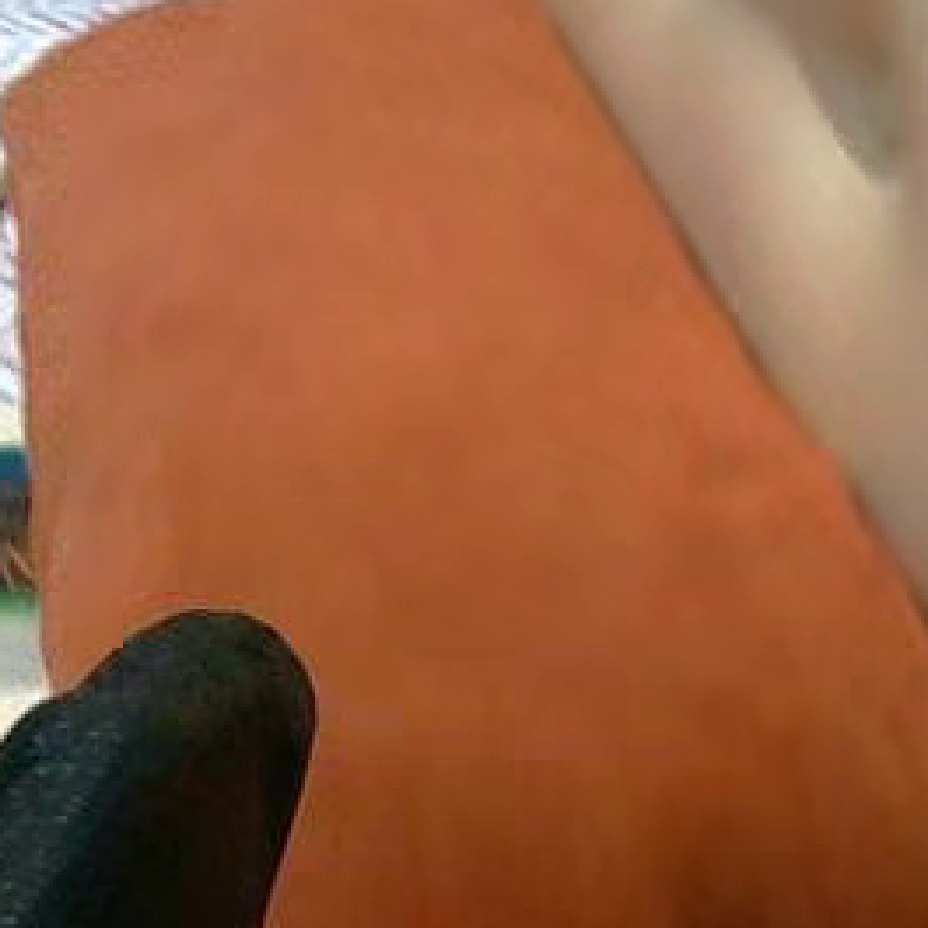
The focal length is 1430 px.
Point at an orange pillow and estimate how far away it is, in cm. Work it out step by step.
Position in the image: (449, 485)
Edge pixels: (42, 645), (793, 418)
Span in pixels = √((793 - 42)² + (645 - 418)²) = 785 px
Real span ≈ 20.5 cm
Distance from the camera = focal length × real span / span in pixels = 1430 × 20.5 / 785 = 37.3 cm
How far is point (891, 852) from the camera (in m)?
0.311
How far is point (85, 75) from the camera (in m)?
0.555
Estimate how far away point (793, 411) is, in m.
0.394
